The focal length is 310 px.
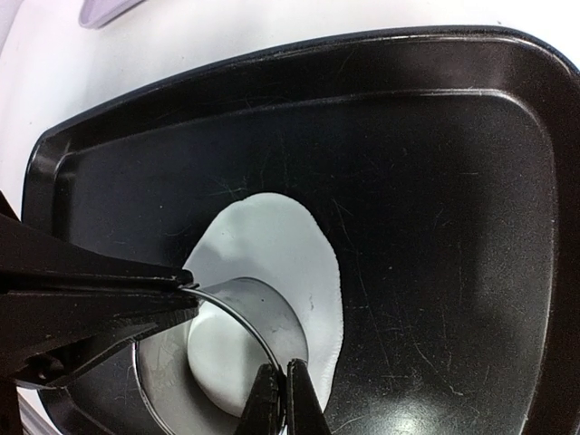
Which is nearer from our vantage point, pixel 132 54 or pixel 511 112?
pixel 511 112

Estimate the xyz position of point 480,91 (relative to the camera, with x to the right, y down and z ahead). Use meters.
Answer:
(0.074, -0.047, 0.095)

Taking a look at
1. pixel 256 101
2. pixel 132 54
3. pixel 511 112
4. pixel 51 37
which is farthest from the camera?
pixel 51 37

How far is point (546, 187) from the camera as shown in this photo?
0.278 ft

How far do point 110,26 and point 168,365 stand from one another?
241 millimetres

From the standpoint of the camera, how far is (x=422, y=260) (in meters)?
0.102

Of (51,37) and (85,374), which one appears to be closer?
(85,374)

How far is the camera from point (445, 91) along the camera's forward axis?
0.100m

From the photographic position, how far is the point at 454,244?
9.8 cm

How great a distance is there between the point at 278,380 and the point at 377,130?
9.4cm

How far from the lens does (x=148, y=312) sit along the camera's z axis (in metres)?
0.094

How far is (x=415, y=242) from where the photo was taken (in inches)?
4.07

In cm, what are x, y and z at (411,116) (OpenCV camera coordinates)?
(4.8, -3.8, 10.5)

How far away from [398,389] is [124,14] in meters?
0.285

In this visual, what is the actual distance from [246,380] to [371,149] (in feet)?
0.361

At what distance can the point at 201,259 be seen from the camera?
0.449 ft

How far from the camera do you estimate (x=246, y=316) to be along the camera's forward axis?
0.110 metres

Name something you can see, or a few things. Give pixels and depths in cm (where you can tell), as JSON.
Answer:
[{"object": "flat white dough sheet", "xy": [290, 244], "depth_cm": 12.3}, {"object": "round metal ring cutter", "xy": [240, 308]}]
